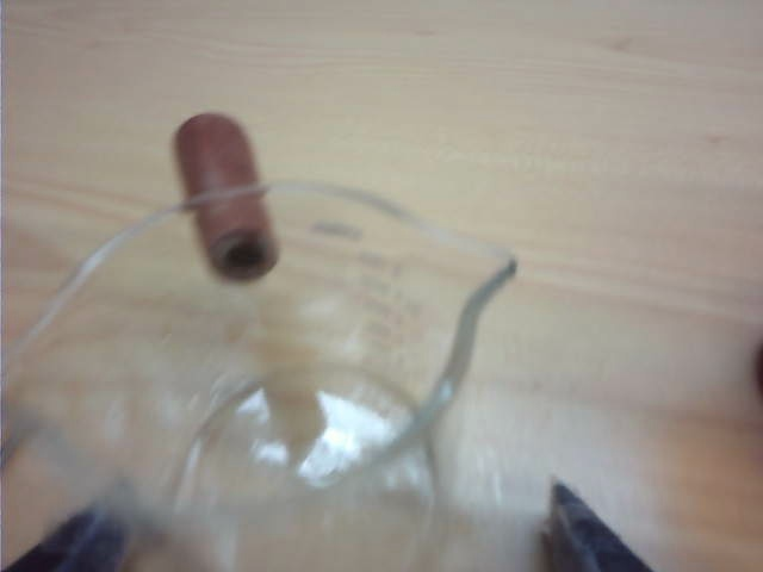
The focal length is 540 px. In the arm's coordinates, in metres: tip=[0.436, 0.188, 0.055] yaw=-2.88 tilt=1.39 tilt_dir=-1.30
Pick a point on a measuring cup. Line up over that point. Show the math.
Measuring cup: at (247, 422)
Where the gripper would land: (345, 532)
Gap right in the picture ≈ -0.024 m
Gap up in the picture ≈ 0.023 m
Picture right, in the arm's axes = (cos(yaw), sin(yaw)) = (cos(-2.88), sin(-2.88)) = (-0.966, -0.259)
Picture up, in the arm's axes = (-sin(yaw), cos(yaw)) = (0.259, -0.966)
Move = gap right × picture right + gap up × picture up = -0.024 × (-0.966, -0.259) + 0.023 × (0.259, -0.966) = (0.029, -0.016) m
New position = tip + move = (0.436, 0.188) + (0.029, -0.016) = (0.465, 0.172) m
Length of the move = √(0.029² + (-0.016)²) = 0.033 m
Already lined up (within 0.02 m)? 0.033 ≥ 0.02, so no
